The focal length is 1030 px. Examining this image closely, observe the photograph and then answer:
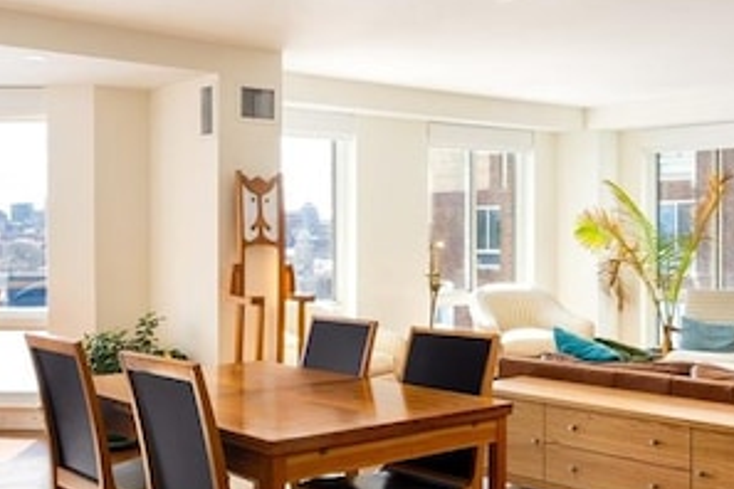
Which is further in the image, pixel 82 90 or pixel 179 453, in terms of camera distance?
pixel 82 90

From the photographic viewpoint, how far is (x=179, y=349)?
6.65 metres

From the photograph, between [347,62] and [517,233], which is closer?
[347,62]

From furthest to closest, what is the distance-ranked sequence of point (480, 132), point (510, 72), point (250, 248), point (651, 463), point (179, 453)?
point (480, 132) > point (510, 72) > point (250, 248) > point (651, 463) > point (179, 453)

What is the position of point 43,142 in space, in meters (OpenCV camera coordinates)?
(-2.15, -0.67, 7.02)

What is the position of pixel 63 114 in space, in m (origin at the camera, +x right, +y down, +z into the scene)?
(-1.96, -0.83, 6.84)

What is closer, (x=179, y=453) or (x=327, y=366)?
(x=179, y=453)

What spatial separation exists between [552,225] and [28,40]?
5467mm

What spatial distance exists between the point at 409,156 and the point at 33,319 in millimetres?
3223

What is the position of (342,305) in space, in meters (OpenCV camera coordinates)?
(-0.19, 0.48, 8.17)

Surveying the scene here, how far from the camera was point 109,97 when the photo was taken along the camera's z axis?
685 centimetres

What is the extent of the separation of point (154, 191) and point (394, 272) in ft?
7.33

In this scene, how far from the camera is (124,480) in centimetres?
318

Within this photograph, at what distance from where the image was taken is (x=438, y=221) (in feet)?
29.0

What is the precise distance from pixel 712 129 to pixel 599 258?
1502 millimetres

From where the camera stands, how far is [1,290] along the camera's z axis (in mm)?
6867

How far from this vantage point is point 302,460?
2.62 m

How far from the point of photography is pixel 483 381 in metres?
3.45

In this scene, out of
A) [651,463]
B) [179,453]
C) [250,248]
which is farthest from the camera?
[250,248]

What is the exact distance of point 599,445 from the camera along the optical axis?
13.1 ft

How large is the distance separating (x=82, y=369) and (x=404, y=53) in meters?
4.13

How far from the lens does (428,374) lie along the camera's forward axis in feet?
11.9

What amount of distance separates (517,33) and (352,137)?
2338 mm
